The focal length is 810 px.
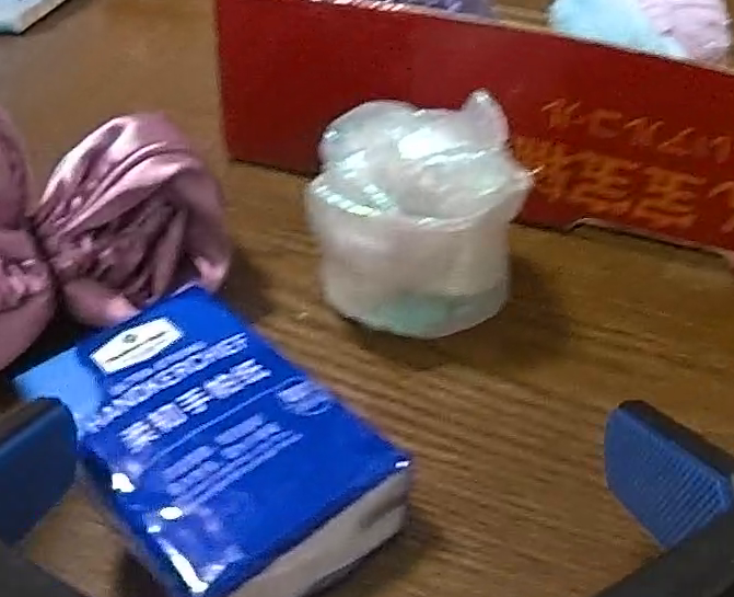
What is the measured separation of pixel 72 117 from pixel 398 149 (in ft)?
0.614

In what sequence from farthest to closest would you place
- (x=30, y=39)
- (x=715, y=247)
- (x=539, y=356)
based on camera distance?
(x=30, y=39) > (x=715, y=247) > (x=539, y=356)

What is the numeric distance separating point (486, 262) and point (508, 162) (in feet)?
0.089

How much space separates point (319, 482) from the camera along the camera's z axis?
0.153 meters

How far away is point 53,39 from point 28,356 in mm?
260

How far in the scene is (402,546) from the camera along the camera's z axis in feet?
0.566

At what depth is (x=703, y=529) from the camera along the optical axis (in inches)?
3.04

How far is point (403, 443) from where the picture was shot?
7.71 inches

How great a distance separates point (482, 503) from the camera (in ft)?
0.598

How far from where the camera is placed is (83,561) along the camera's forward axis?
0.161m

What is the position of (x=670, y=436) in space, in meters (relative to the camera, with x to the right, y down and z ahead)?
(0.046, 0.022, 0.117)

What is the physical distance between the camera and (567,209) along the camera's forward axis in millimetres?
265

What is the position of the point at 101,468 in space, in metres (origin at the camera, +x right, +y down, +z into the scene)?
(-0.052, 0.034, 0.153)

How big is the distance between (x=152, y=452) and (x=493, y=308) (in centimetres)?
10.8

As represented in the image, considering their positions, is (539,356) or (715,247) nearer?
(539,356)

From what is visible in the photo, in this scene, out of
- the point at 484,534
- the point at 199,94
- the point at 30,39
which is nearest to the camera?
the point at 484,534

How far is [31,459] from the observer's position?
111 millimetres

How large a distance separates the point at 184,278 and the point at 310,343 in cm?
3.8

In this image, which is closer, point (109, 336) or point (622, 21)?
point (109, 336)

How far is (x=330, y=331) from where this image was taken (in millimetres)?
227

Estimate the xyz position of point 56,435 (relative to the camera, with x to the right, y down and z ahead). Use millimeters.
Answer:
(-48, 22, 119)

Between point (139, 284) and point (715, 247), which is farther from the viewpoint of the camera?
point (715, 247)

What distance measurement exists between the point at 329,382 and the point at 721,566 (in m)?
0.147
